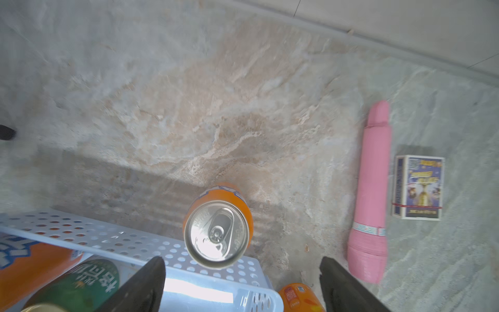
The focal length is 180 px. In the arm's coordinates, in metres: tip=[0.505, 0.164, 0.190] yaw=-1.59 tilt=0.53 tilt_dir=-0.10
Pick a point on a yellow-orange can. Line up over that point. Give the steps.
Yellow-orange can: at (217, 230)
Where the gripper would land: (240, 231)
Offset right in the picture ≈ -0.019 m
Offset up in the picture ≈ 0.003 m
Picture right, in the arm's axes = (cos(yaw), sin(yaw)) = (cos(-1.59), sin(-1.59)) = (-0.019, -1.000)
Picture up, in the arm's axes = (-sin(yaw), cos(yaw)) = (1.000, -0.019)
Move = offset right * picture right + offset up * picture up = -0.019 * (-0.019, -1.000) + 0.003 * (1.000, -0.019) = (0.003, 0.019) m
Goal = tip + move = (0.505, 0.164) + (0.003, 0.019) = (0.508, 0.183) m
Length of the move = sqrt(0.003^2 + 0.019^2) = 0.019 m
Lined up before the move (within 0.02 m)? 0.019 < 0.02, so yes
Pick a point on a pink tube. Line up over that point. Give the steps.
Pink tube: at (368, 249)
Where the gripper would land: (240, 231)
Offset right in the picture ≈ 0.172 m
Offset up in the picture ≈ -0.045 m
Picture right, in the arm's axes = (cos(yaw), sin(yaw)) = (cos(-1.59), sin(-1.59)) = (-0.019, -1.000)
Picture up, in the arm's axes = (-sin(yaw), cos(yaw)) = (1.000, -0.019)
Move = offset right * picture right + offset up * picture up = 0.172 * (-0.019, -1.000) + (-0.045) * (1.000, -0.019) = (-0.048, -0.171) m
Goal = tip + move = (0.505, 0.164) + (-0.048, -0.171) = (0.457, -0.007) m
Length of the move = sqrt((-0.048)^2 + (-0.171)^2) = 0.178 m
Lined up before the move (within 0.02 m)? 0.178 >= 0.02, so no
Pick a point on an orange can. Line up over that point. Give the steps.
Orange can: at (300, 300)
Where the gripper would land: (240, 231)
Offset right in the picture ≈ 0.082 m
Offset up in the picture ≈ -0.105 m
Picture right, in the arm's axes = (cos(yaw), sin(yaw)) = (cos(-1.59), sin(-1.59)) = (-0.019, -1.000)
Picture up, in the arm's axes = (-sin(yaw), cos(yaw)) = (1.000, -0.019)
Move = offset right * picture right + offset up * picture up = 0.082 * (-0.019, -1.000) + (-0.105) * (1.000, -0.019) = (-0.107, -0.080) m
Goal = tip + move = (0.505, 0.164) + (-0.107, -0.080) = (0.398, 0.084) m
Length of the move = sqrt((-0.107)^2 + (-0.080)^2) = 0.134 m
Lined up before the move (within 0.02 m)? 0.134 >= 0.02, so no
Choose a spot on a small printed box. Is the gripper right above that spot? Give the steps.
Small printed box: at (418, 183)
Where the gripper would land: (240, 231)
Offset right in the picture ≈ 0.265 m
Offset up in the picture ≈ 0.036 m
Picture right, in the arm's axes = (cos(yaw), sin(yaw)) = (cos(-1.59), sin(-1.59)) = (-0.019, -1.000)
Picture up, in the arm's axes = (-sin(yaw), cos(yaw)) = (1.000, -0.019)
Move = offset right * picture right + offset up * picture up = 0.265 * (-0.019, -1.000) + 0.036 * (1.000, -0.019) = (0.031, -0.266) m
Goal = tip + move = (0.505, 0.164) + (0.031, -0.266) = (0.536, -0.102) m
Length of the move = sqrt(0.031^2 + (-0.266)^2) = 0.268 m
Lined up (within 0.02 m)? 0.268 >= 0.02, so no
